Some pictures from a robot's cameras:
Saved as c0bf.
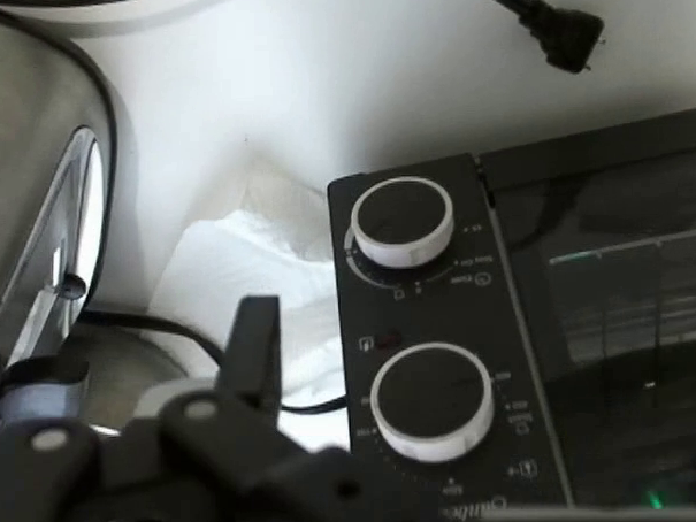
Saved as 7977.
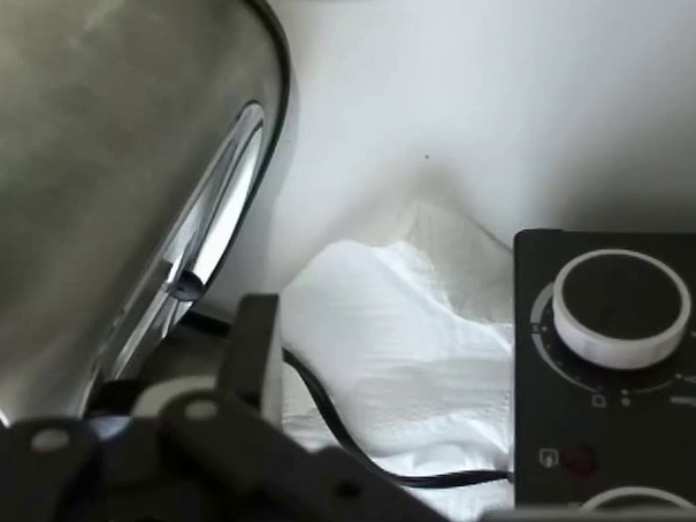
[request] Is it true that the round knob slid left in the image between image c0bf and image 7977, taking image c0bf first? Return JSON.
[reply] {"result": "no"}
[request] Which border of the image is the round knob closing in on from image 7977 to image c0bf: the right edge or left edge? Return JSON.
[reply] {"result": "left edge"}
